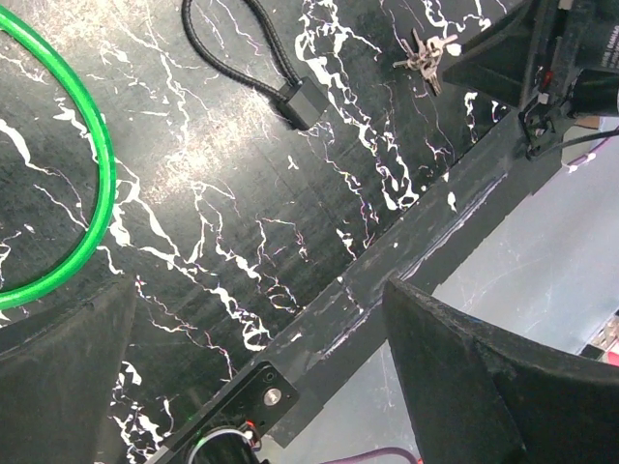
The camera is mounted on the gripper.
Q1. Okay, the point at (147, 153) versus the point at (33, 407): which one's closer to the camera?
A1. the point at (33, 407)

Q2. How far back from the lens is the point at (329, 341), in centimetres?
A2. around 46 cm

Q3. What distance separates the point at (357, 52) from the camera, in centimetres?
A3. around 38 cm

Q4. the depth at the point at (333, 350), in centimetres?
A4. around 47 cm

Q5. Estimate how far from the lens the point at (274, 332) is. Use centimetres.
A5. around 42 cm

